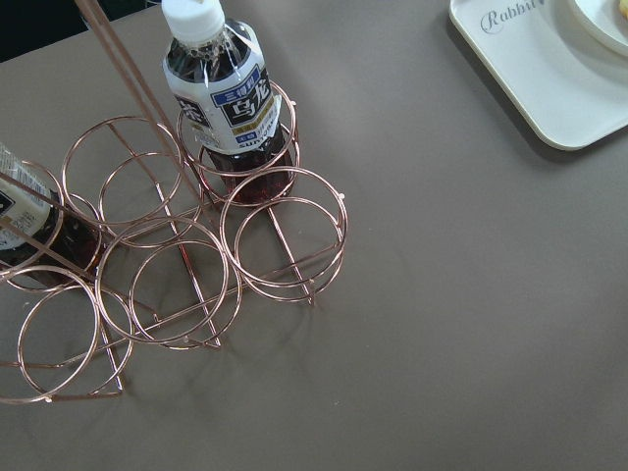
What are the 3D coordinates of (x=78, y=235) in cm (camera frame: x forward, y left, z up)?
(36.2, 18.7, 0.2)

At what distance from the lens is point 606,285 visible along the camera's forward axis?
1.348 ft

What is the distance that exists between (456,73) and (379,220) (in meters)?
0.186

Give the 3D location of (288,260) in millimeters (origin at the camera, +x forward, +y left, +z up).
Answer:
(419, 23, -21)

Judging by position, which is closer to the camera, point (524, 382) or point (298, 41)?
point (524, 382)

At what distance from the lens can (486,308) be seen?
40.5 centimetres

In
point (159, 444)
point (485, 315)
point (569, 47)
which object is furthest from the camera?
point (569, 47)

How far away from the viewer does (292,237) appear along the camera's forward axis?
1.399 feet

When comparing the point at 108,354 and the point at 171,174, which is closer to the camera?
the point at 108,354

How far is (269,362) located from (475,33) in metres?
0.402

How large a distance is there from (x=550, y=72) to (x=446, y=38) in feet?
0.372

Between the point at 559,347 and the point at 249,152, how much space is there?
0.310 metres

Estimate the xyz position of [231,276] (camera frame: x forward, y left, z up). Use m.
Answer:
(0.416, 0.076, -0.035)

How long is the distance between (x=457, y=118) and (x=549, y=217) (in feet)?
0.431

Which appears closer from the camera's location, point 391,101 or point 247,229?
point 247,229

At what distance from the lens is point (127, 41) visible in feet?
1.620

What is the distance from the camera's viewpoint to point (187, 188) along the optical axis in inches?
17.33

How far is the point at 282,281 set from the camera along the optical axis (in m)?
0.414

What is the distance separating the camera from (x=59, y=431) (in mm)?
377

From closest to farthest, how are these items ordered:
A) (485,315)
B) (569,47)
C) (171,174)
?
(485,315) < (171,174) < (569,47)

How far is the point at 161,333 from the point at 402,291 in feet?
0.711

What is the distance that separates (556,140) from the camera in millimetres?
441

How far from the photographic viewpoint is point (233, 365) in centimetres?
39.2
